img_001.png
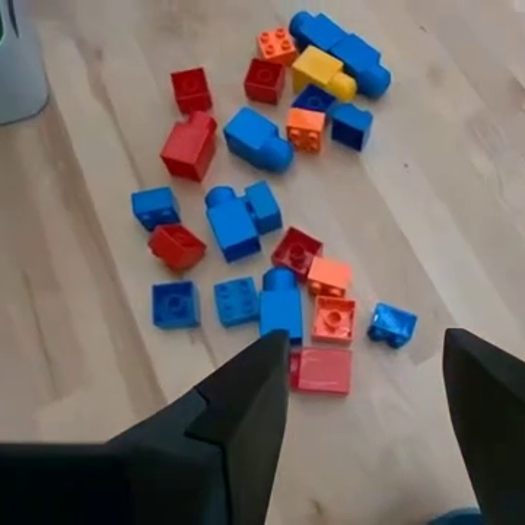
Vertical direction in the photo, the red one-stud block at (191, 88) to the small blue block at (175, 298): down.
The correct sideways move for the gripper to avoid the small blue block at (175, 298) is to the right.
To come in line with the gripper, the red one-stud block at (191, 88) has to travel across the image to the right.
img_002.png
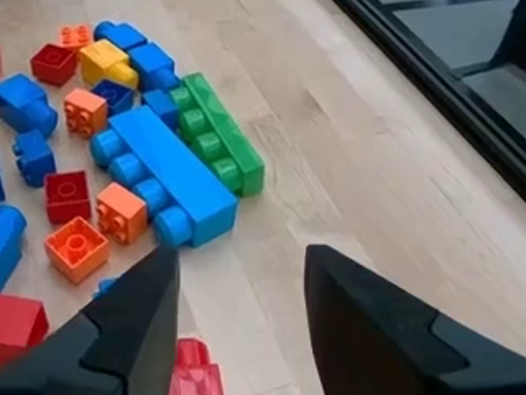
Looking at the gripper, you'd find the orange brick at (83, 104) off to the left in this shot.
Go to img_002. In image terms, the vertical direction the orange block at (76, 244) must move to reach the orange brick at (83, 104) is up.
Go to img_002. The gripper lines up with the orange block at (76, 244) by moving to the left.
